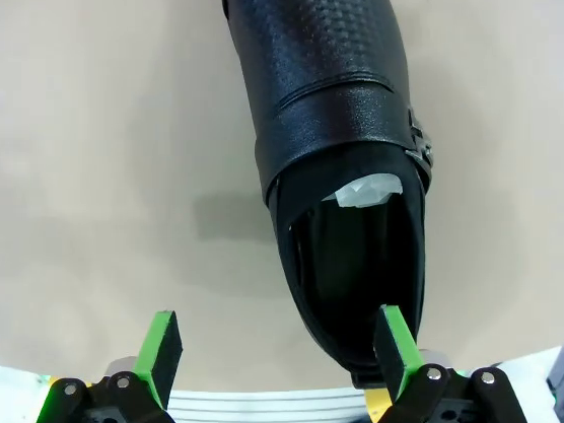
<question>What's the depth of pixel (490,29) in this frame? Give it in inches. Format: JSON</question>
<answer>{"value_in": 7.3}</answer>
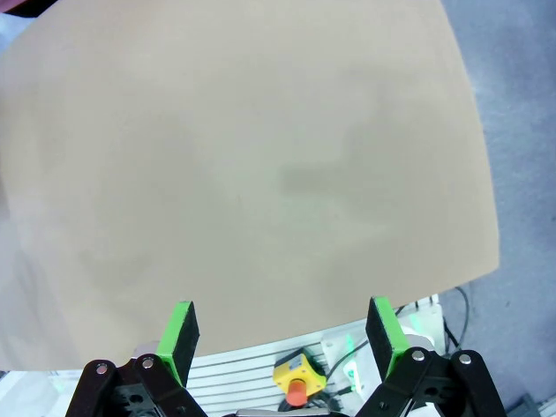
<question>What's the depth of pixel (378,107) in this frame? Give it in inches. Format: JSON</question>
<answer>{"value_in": 13.6}</answer>
